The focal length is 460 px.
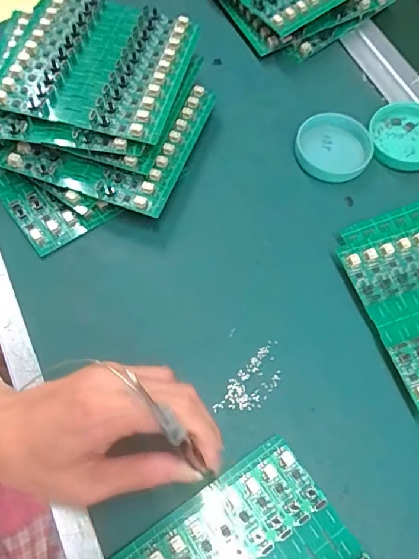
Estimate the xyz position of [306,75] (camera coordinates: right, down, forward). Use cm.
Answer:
(9.5, -19.8, 46.2)

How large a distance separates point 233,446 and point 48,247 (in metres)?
0.201

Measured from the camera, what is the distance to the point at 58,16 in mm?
391

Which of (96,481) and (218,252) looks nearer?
(96,481)

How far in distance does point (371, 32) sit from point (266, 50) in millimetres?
105

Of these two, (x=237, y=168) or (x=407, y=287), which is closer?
(x=407, y=287)

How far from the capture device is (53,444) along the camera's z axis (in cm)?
21.9

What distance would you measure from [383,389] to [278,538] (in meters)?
0.122

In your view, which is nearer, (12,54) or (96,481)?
(96,481)

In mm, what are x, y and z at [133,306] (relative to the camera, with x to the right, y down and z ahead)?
(-55, 21, 335)

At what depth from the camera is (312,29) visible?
46.0 centimetres

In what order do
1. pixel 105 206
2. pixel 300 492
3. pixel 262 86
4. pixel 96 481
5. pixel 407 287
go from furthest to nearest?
pixel 262 86 > pixel 105 206 > pixel 407 287 > pixel 300 492 > pixel 96 481

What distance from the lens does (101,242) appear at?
0.357 metres

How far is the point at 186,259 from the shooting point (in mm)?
360

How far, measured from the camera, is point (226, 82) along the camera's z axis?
448 mm

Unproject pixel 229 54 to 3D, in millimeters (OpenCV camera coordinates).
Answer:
(20, -219, 465)

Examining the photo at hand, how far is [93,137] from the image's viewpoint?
13.60 inches

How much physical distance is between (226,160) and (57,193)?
145 mm

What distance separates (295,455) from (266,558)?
63 mm

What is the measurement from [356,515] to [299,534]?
0.039 metres

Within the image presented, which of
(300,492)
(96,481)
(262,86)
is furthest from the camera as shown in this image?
(262,86)

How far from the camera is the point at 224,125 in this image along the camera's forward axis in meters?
0.419

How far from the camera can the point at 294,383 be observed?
316 mm
